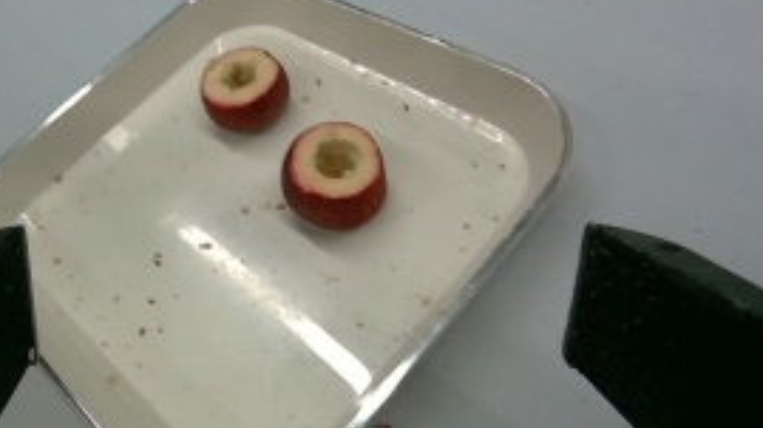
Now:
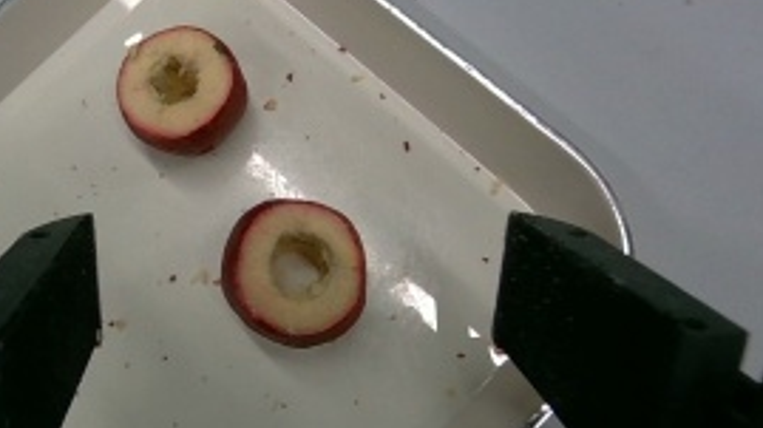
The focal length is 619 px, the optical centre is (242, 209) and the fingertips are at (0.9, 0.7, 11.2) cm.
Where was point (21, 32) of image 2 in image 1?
[130, 78]
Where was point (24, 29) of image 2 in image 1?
[132, 76]
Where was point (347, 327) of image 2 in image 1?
[375, 197]
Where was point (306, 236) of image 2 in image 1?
[338, 142]
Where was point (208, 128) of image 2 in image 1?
[264, 101]
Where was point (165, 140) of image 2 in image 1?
[235, 112]
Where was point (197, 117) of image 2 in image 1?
[255, 91]
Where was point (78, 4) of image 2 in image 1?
[167, 64]
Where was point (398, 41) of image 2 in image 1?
[388, 39]
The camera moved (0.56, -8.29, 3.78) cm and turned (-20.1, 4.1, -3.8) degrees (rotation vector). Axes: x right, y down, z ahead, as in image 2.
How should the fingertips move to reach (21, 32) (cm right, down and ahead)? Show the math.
Same point in image 1: (130, 78)
Lens distortion: small
With the camera's turn undone = (130, 78) rotated by (20.1, -4.1, 3.8) degrees = (80, -194)
Shift in y = -194 − 32 = -226 px
Pixels from centre = -194 − 209 = -403 px
Depth = (focal length × move down − pixels from centre × move ahead) / shift = (619 × (-8.29) − (-403) × 3.78) / (-226) = (-5131.51 − (-1523.34)) / (-226) = -3608.17 / (-226) = 16.0 cm
Right of the camera = (x − centre x) × depth / focal length = (21 − 242) × 16.0 / 619 = -5.7 cm
Down from the camera = (y − centre y) × depth / focal length = (32 − 209) × 16.0 / 619 = -4.6 cm
Offset = (right, down, depth) − fingertips = (-5.7, -4.6, 16.0) − (0.9, 0.7, 11.2) = (-6.6, -5.3, 4.8) cm
Would closing now pinch that exact spot? no
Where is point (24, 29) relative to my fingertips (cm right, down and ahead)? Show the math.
Same point in image 1: (132, 76)
Lens distortion: small
With the camera's turn undone = (132, 76) rotated by (20.1, -4.1, 3.8) degrees = (82, -196)
Shift in y = -196 − 29 = -225 px
Pixels from centre = -196 − 209 = -405 px
Depth = (focal length × move down − pixels from centre × move ahead) / shift = (619 × (-8.29) − (-405) × 3.78) / (-225) = (-5131.51 − (-1530.9)) / (-225) = -3600.61 / (-225) = 16.0 cm
Right of the camera = (x − centre x) × depth / focal length = (24 − 242) × 16.0 / 619 = -5.6 cm
Down from the camera = (y − centre y) × depth / focal length = (29 − 209) × 16.0 / 619 = -4.7 cm
Offset = (right, down, depth) − fingertips = (-5.6, -4.7, 16.0) − (0.9, 0.7, 11.2) = (-6.5, -5.4, 4.8) cm
Would closing now pinch that exact spot? no
